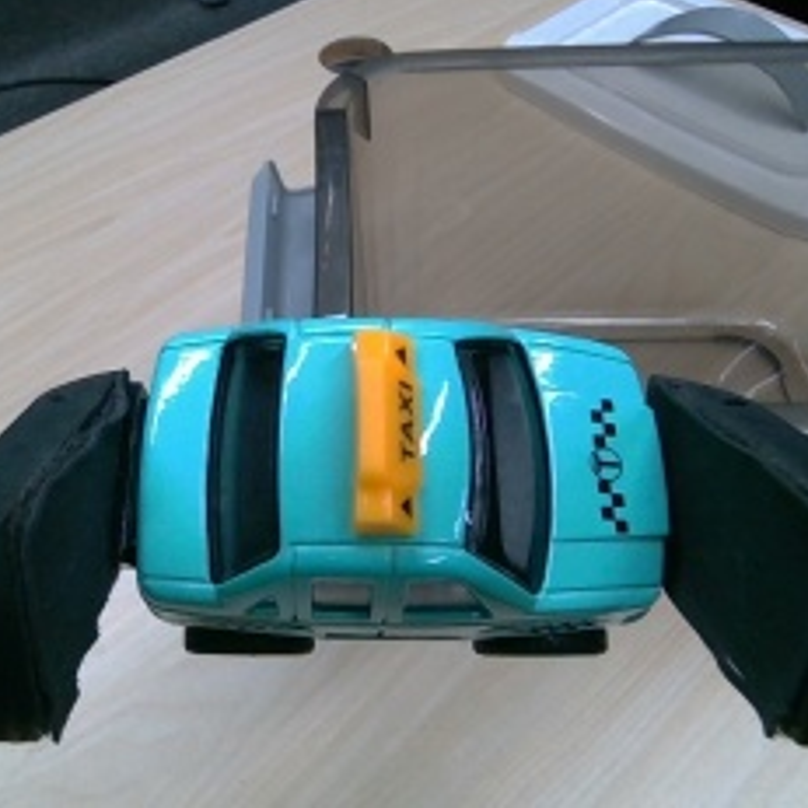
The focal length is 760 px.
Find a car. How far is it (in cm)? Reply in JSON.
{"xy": [397, 470], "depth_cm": 8.0}
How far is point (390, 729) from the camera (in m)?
0.26
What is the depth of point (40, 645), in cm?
6.8
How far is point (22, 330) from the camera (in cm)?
37.0
